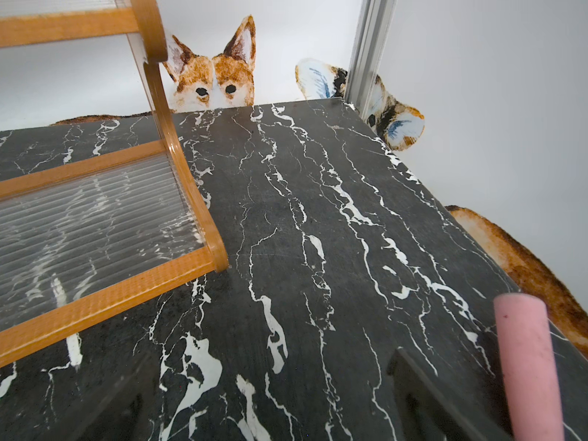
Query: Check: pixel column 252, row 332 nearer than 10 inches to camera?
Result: Yes.
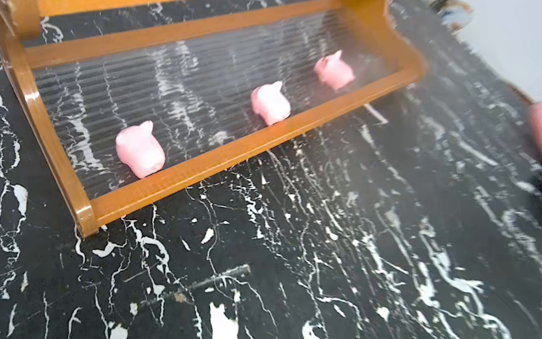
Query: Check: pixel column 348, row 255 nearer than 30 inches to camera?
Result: Yes.
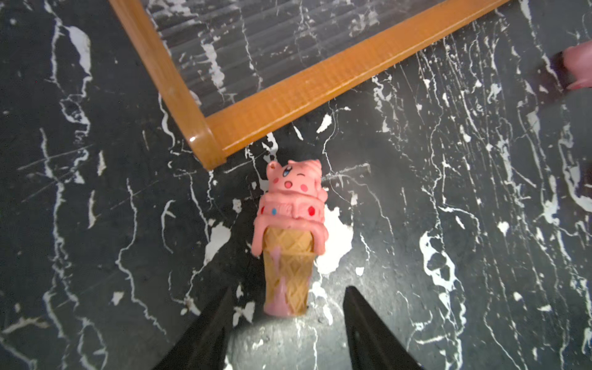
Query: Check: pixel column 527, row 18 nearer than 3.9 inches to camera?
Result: No.
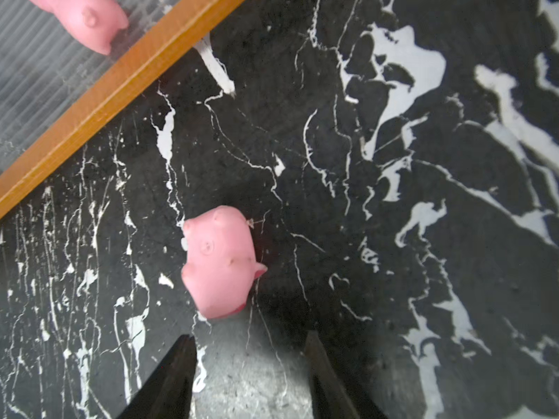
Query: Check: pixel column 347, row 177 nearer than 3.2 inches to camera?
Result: No.
